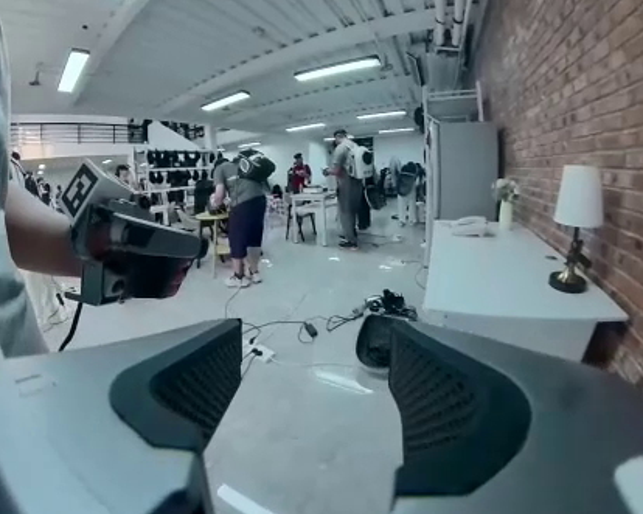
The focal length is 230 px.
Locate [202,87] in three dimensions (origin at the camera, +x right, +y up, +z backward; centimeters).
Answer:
(-208.3, 283.3, -307.5)

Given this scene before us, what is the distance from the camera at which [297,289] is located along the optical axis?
2332 millimetres

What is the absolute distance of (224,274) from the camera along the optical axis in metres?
2.714

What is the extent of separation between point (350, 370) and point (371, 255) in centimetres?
193.4

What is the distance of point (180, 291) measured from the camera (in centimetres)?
227.6

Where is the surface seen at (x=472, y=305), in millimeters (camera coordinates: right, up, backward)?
(422, -149, -607)

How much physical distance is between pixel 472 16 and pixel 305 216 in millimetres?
3663

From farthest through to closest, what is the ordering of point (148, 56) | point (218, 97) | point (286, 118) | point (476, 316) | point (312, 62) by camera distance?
point (286, 118), point (218, 97), point (312, 62), point (148, 56), point (476, 316)

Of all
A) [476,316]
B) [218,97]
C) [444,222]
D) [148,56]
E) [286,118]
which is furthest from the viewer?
[286,118]

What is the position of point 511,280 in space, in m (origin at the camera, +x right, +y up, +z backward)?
(0.647, -0.107, -0.692)

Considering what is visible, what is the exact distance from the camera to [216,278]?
258.4 cm

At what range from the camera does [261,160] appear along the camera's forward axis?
2005 millimetres

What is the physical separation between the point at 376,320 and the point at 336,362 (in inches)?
15.18

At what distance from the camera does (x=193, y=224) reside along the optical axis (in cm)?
272.7

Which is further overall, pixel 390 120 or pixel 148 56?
pixel 390 120

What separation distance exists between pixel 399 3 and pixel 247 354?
11.389 ft

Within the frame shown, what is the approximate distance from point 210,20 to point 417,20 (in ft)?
7.557

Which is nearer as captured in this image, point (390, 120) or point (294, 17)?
point (294, 17)

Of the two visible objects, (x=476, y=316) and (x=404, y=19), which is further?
(x=404, y=19)

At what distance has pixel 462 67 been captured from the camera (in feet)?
7.326

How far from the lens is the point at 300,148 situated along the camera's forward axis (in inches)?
169.37

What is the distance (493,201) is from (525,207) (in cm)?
48.6

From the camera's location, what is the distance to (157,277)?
229 millimetres
